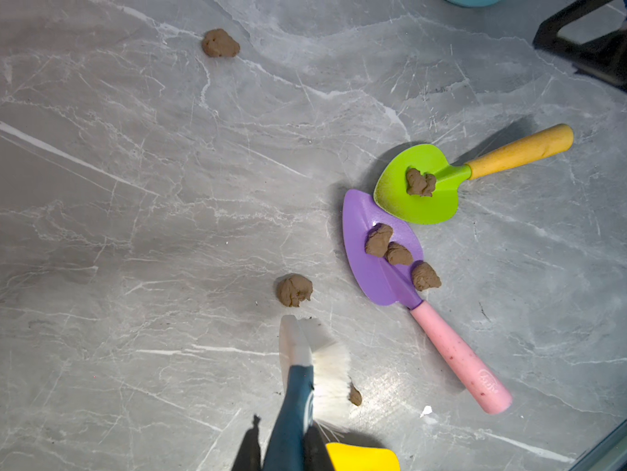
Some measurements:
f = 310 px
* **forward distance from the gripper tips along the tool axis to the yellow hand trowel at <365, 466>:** 0.10 m.
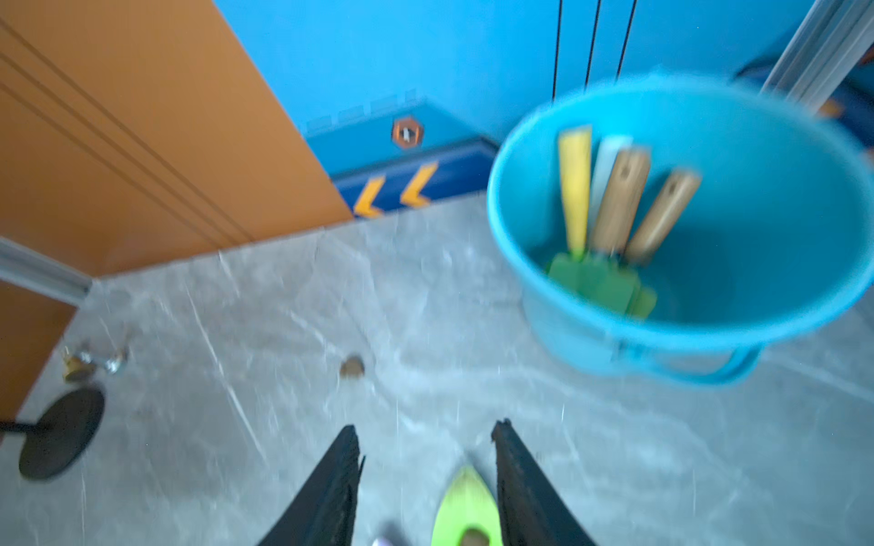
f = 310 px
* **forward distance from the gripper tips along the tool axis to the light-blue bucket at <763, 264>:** 0.13 m.
